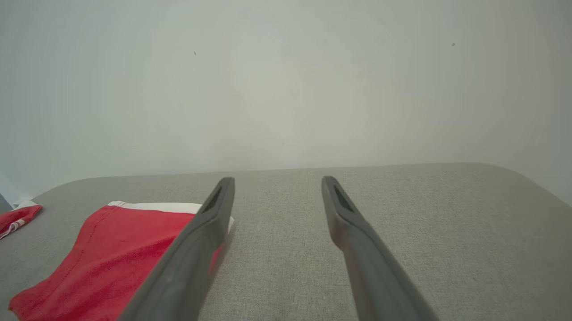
How far off is the surface at (465, 45) from whoever took this picture? No need to be exact.
0.41 m
What's the spatial distance between the surface at (445, 38) and the surface at (182, 221)? No need to be exact.
0.55 m
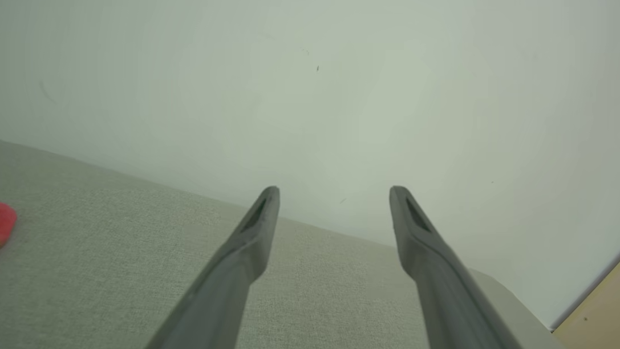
How far off is the surface at (52, 280) from whoever took this picture? No need to be exact.
0.21 m
What's the spatial distance between the surface at (250, 251) and the surface at (204, 140)? No need to be exact.
0.48 m
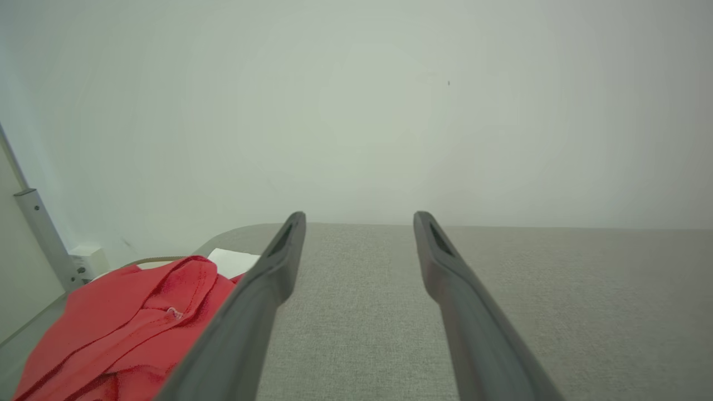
How far off is the surface at (424, 362) from whoever took this picture? No need to be exact.
0.22 m
What's the spatial distance between the surface at (369, 329) and the surface at (493, 30)? No need to be exact.
0.54 m
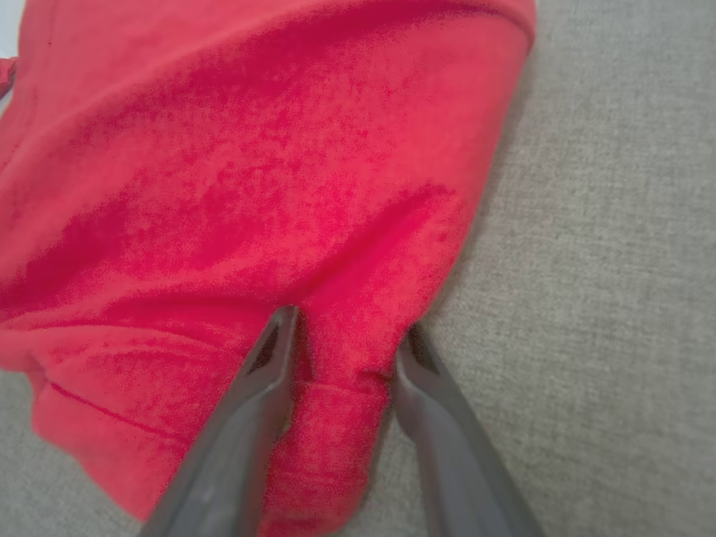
How far off is the surface at (345, 256) from whoever took this picture? No need to be exact.
0.10 m
What's the spatial distance between the surface at (550, 316) and the surface at (223, 42)? No need to be exact.
0.10 m
